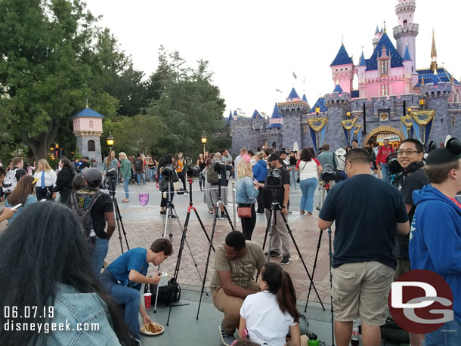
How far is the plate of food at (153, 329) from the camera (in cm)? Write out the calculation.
Edges: (139, 329), (164, 329)
Actual size ≈ 28.7 cm
Apparent size = 164 − 139 = 25 px
Focal length ≈ 340 px
Depth = focal length × actual size ÷ apparent size = 340 × 28.7 ÷ 25 = 390.3 cm
